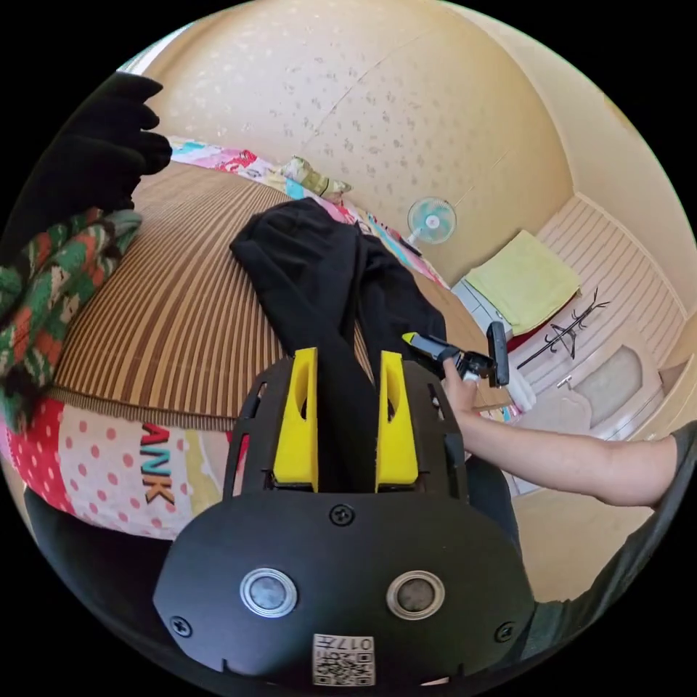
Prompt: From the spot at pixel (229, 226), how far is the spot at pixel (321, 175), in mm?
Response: 1112

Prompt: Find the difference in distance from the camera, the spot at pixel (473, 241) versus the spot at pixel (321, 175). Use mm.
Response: 644

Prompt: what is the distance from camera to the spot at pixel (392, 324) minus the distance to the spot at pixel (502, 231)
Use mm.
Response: -1146

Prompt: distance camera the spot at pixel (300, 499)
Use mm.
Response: 49

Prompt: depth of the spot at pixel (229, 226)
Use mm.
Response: 296

